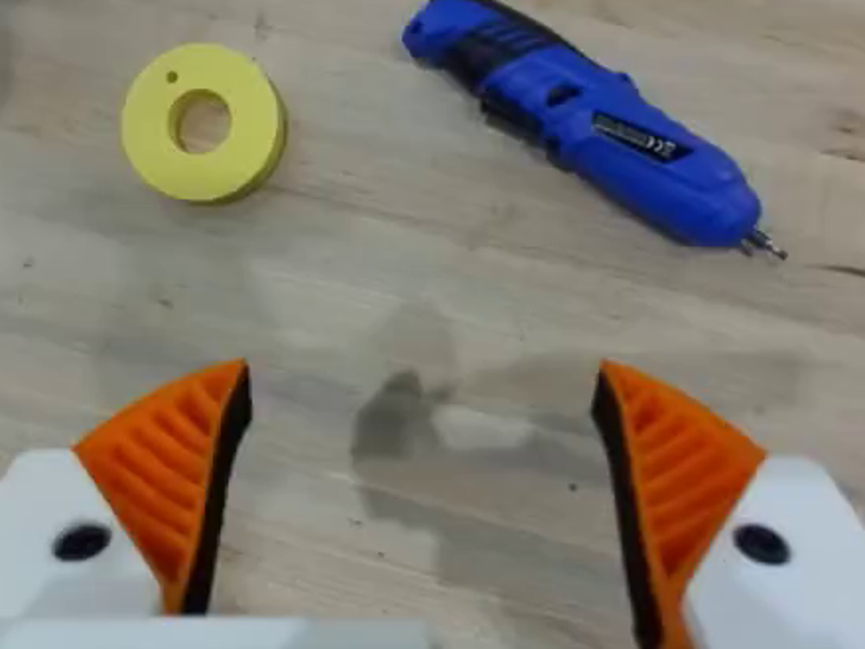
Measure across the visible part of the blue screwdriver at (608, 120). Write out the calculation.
Physical span ~ 5.4 cm
Edges: (574, 173), (633, 82)
Span in the image = sqrt((633 - 574)**2 + (173 - 82)**2) = 108 px
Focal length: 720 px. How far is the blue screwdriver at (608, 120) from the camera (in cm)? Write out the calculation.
Distance from the camera = focal length * physical span / span in the image = 720 * 5.4 / 108 = 36.0 cm
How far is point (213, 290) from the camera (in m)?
0.415
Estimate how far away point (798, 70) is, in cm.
39.7
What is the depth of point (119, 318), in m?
0.419
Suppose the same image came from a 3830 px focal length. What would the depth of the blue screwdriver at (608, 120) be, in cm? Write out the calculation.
Distance from the camera = focal length * physical span / span in the image = 3830 * 5.4 / 108 = 191.5 cm
